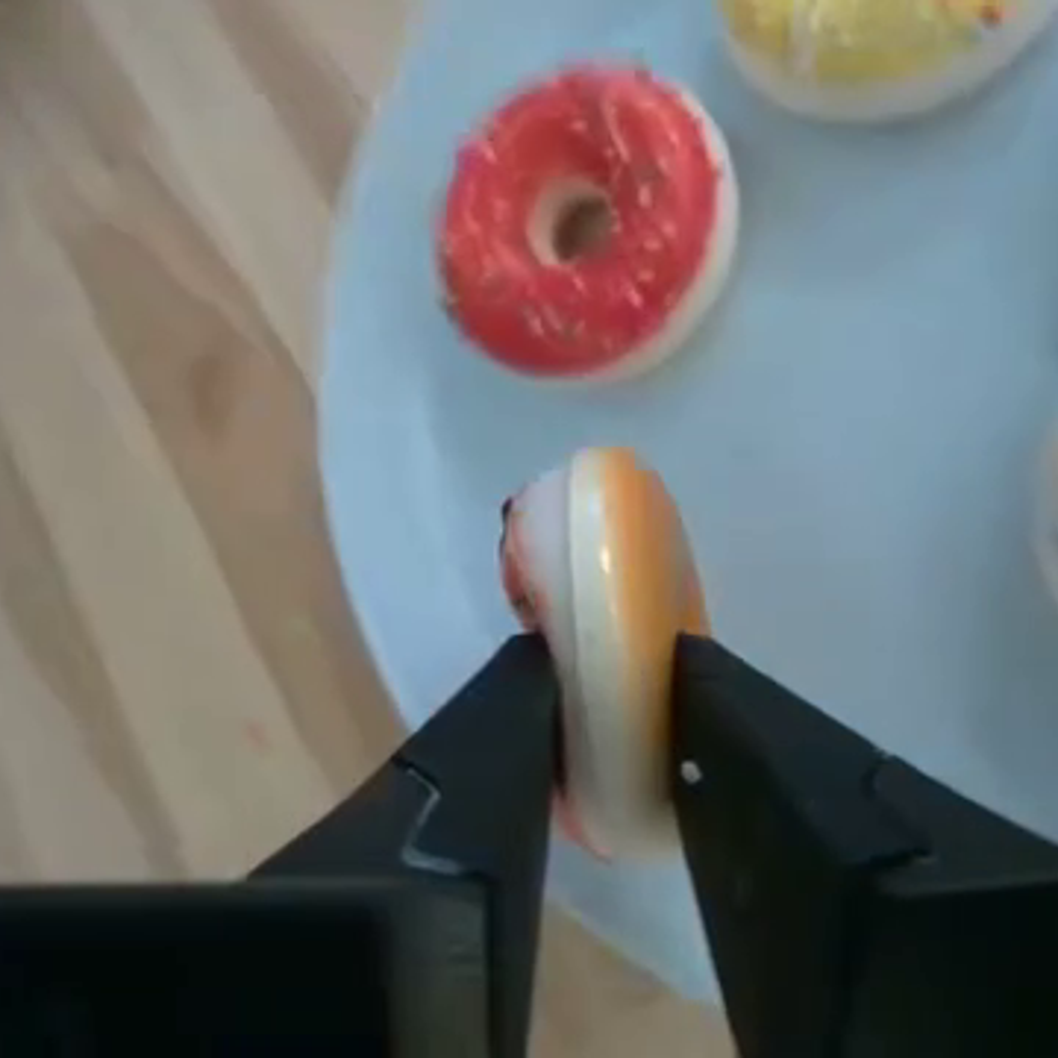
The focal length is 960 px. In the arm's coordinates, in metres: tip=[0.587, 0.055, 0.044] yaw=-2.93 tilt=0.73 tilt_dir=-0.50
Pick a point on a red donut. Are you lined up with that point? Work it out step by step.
Red donut: pixel (586, 218)
Spot straight below the gripper: (628, 687)
Gap right in the image ~ -0.019 m
Gap up in the image ~ 0.069 m
Image right, in the arm's axes = (cos(yaw), sin(yaw)) = (cos(-2.93), sin(-2.93)) = (-0.978, -0.210)
Image up, in the arm's axes = (-sin(yaw), cos(yaw)) = (0.210, -0.978)
Move = gap right * image right + gap up * image up = -0.019 * (-0.978, -0.210) + 0.069 * (0.210, -0.978) = (0.033, -0.063) m
Target = tip + move = (0.587, 0.055) + (0.033, -0.063) = (0.620, -0.008) m
Length of the move = sqrt(0.033**2 + (-0.063)**2) = 0.071 m
Lined up (within 0.02 m)? 0.071 >= 0.02, so no
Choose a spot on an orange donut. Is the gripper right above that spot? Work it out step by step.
Orange donut: pixel (606, 624)
Spot straight below the gripper: (628, 687)
Gap right in the image ~ 0.004 m
Gap up in the image ~ 0.007 m
Image right, in the arm's axes = (cos(yaw), sin(yaw)) = (cos(-2.93), sin(-2.93)) = (-0.978, -0.210)
Image up, in the arm's axes = (-sin(yaw), cos(yaw)) = (0.210, -0.978)
Move = gap right * image right + gap up * image up = 0.004 * (-0.978, -0.210) + 0.007 * (0.210, -0.978) = (-0.002, -0.008) m
Target = tip + move = (0.587, 0.055) + (-0.002, -0.008) = (0.585, 0.047) m
Length of the move = sqrt((-0.002)**2 + (-0.008)**2) = 0.008 m
Lined up (within 0.02 m)? 0.008 < 0.02, so yes
